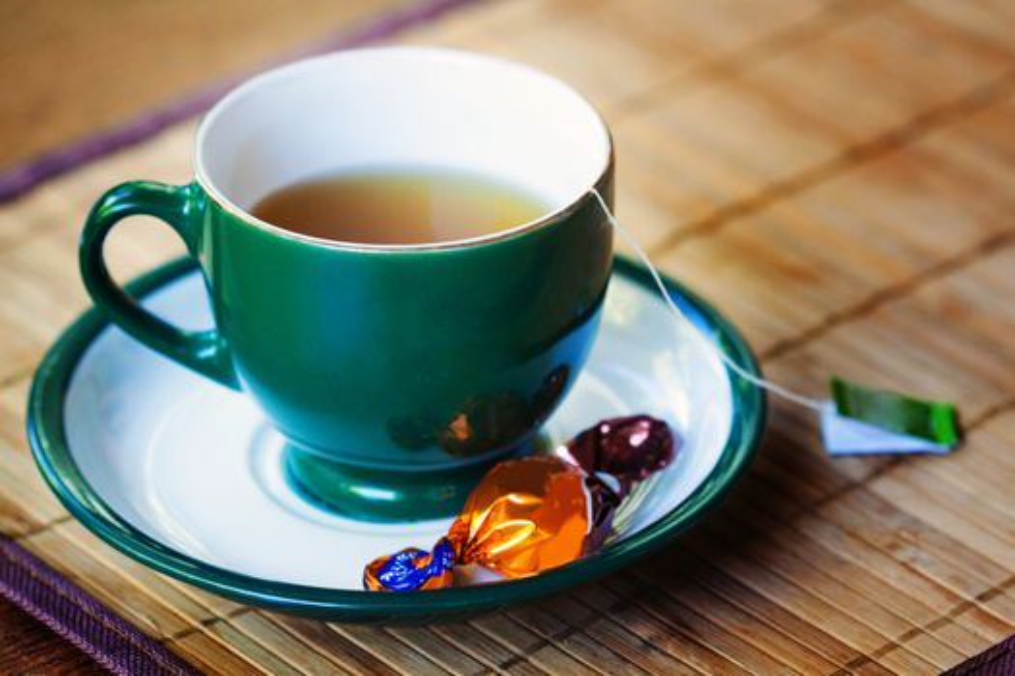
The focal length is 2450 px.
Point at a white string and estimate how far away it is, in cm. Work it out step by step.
Location: (695, 329)
Edges: (592, 190), (816, 410)
Apparent size = √((816 - 592)² + (410 - 190)²) = 314 px
Actual size ≈ 6.8 cm
Distance = focal length · actual size / apparent size = 2450 · 6.8 / 314 = 53.1 cm
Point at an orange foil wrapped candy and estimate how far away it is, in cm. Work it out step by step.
Location: (534, 508)
Edges: (376, 590), (669, 435)
Apparent size = √((669 - 376)² + (590 - 435)²) = 331 px
Actual size ≈ 6.4 cm
Distance = focal length · actual size / apparent size = 2450 · 6.4 / 331 = 47.4 cm
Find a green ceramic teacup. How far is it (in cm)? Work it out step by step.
Location: (387, 311)
Edges: (116, 323), (608, 223)
Apparent size = √((608 - 116)² + (323 - 223)²) = 502 px
Actual size ≈ 9.8 cm
Distance = focal length · actual size / apparent size = 2450 · 9.8 / 502 = 47.8 cm
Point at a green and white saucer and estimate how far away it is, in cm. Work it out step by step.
Location: (308, 555)
Edges: (47, 474), (760, 433)
Apparent size = √((760 - 47)² + (474 - 433)²) = 714 px
Actual size ≈ 14.5 cm
Distance = focal length · actual size / apparent size = 2450 · 14.5 / 714 = 49.8 cm
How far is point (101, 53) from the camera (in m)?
0.69
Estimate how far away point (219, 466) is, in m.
0.51
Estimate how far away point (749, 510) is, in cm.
50.4
